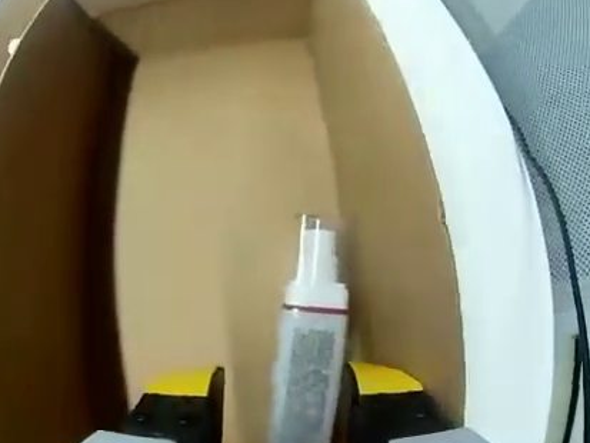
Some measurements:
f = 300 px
distance camera the open cardboard shoe box near column 220, row 147
Give it in m. Number only.

0.164

How do the point at column 179, row 106 and the point at column 22, row 317 compare, which is closer to the camera?

point at column 22, row 317

Tell me: the point at column 430, row 17 or the point at column 485, row 333, which is nearer the camera?

point at column 485, row 333

For the point at column 175, row 353 and the point at column 307, row 82, whose distance to the camera is larger?

point at column 307, row 82

